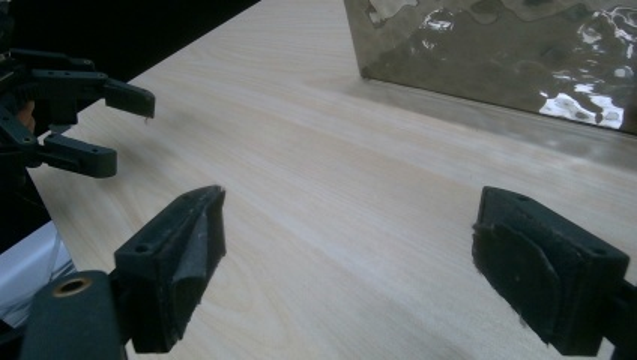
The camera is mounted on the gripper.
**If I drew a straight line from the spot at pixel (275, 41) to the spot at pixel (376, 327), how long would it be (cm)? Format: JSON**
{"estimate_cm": 37.2}

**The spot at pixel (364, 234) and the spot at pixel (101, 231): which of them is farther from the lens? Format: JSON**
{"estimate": "spot at pixel (101, 231)"}

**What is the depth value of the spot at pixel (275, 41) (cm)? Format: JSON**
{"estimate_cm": 41.6}

